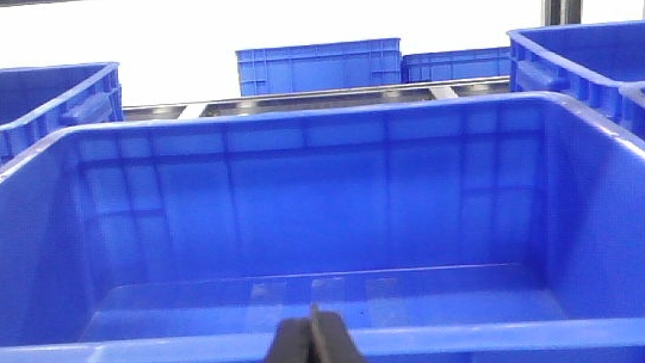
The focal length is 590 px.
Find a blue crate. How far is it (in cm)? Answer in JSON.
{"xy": [352, 63], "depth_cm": 155.7}
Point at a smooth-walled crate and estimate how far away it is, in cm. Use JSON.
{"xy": [491, 241], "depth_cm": 53.8}
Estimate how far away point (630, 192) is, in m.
0.364
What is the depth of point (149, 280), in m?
0.565
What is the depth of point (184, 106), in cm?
121.3
